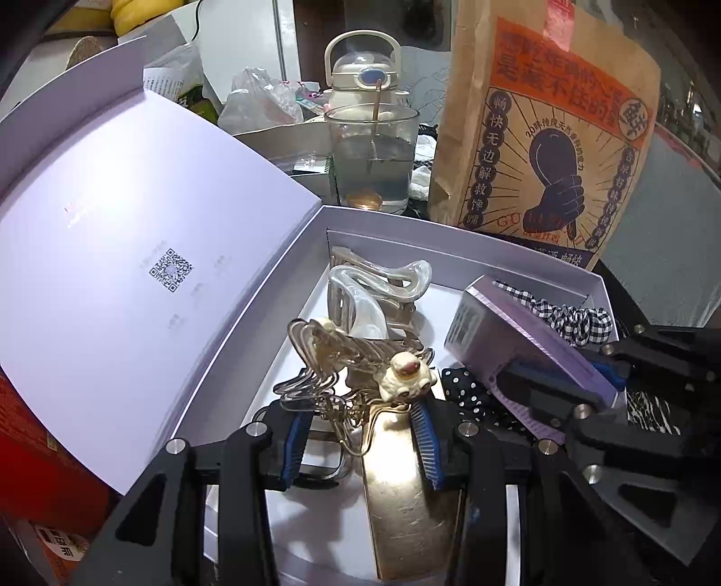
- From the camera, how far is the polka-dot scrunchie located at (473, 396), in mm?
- 142mm
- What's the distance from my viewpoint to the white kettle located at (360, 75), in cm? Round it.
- 23cm
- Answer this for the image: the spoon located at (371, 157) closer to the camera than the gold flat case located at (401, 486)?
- No
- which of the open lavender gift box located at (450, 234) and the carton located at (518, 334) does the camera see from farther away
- The open lavender gift box
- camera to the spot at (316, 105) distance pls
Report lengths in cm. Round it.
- 47cm
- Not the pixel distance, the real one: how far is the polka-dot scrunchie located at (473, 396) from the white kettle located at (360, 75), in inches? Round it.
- 13in
